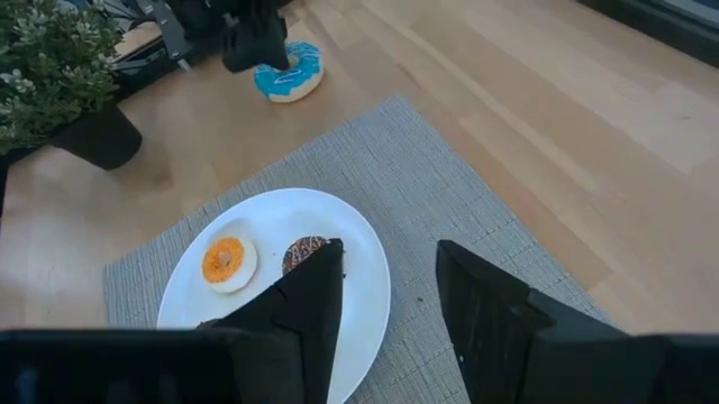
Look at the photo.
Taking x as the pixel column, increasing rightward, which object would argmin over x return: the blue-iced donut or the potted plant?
The potted plant.
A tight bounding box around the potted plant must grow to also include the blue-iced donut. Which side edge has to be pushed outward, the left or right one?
Right.
